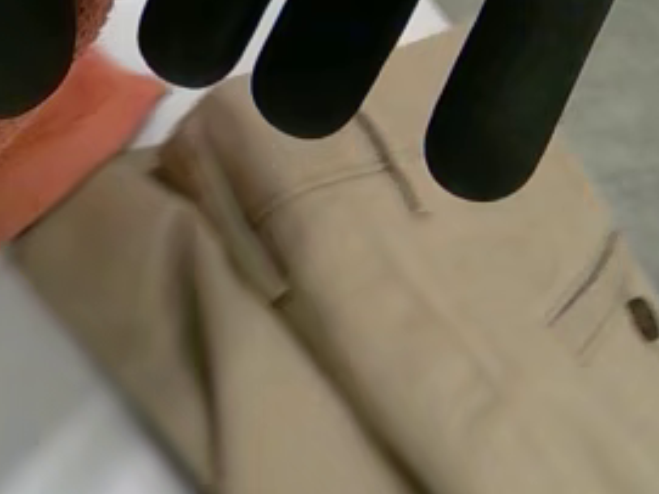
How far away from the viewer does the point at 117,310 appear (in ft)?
0.765

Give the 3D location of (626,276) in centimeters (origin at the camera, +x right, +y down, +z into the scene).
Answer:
(10.1, 0.9, 35.2)

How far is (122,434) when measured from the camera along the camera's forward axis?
0.748 feet

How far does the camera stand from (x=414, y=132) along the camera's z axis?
30.7cm

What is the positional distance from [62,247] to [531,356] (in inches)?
5.01

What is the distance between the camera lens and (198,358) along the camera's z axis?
0.231 meters

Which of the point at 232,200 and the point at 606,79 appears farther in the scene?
the point at 606,79

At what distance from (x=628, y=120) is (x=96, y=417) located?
45.7 centimetres

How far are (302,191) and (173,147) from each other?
0.129ft

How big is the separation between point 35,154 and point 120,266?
0.127ft

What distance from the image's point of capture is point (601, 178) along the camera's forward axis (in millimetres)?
620

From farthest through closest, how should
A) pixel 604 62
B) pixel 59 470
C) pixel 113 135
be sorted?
pixel 604 62 → pixel 113 135 → pixel 59 470

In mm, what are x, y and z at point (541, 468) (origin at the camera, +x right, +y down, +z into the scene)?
(50, 53, 247)

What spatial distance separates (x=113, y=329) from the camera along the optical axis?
0.764ft

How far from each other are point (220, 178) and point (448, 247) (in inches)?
2.84

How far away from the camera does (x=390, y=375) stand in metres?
0.239

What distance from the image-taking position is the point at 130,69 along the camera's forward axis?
307 millimetres

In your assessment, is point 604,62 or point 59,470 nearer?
point 59,470

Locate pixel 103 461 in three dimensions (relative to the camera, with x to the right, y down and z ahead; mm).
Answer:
(-52, 49, 220)

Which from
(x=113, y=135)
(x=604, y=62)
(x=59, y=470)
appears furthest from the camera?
(x=604, y=62)

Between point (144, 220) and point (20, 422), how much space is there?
60mm

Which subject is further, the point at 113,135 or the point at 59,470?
the point at 113,135

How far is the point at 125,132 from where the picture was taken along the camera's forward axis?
282mm
